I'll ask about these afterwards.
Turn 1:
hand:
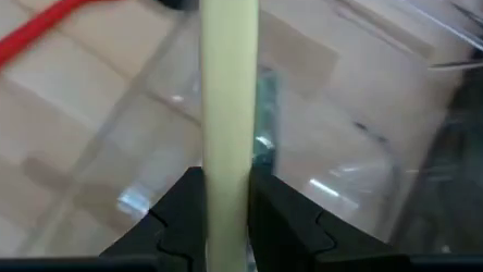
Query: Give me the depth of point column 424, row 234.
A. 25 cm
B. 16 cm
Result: A.
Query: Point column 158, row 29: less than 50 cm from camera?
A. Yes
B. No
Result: A.
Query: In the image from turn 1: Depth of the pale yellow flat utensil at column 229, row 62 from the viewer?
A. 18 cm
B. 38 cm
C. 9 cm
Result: C.
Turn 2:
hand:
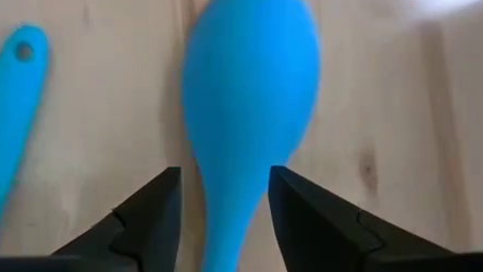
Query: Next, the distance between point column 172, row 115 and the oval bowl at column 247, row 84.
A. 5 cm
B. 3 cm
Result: B.
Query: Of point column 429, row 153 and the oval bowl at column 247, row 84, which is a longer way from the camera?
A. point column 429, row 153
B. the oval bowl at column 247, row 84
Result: A.
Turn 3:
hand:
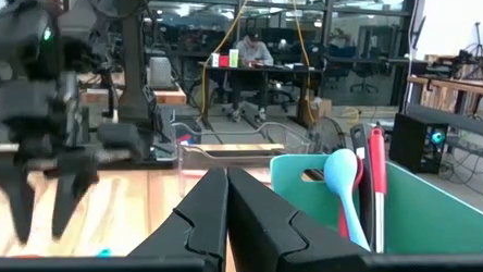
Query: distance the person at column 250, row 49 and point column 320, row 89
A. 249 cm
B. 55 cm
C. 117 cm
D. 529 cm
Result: C.
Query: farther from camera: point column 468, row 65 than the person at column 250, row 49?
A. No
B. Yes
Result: A.
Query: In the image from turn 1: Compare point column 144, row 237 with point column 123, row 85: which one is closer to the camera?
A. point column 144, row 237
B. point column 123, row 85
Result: A.
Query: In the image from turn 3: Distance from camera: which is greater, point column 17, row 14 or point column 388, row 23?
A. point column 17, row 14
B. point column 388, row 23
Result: B.
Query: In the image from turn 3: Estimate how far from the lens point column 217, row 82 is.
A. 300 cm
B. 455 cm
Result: B.
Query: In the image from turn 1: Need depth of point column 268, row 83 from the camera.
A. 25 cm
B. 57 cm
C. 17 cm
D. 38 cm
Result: A.
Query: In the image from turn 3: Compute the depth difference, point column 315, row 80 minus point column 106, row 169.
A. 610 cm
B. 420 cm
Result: B.
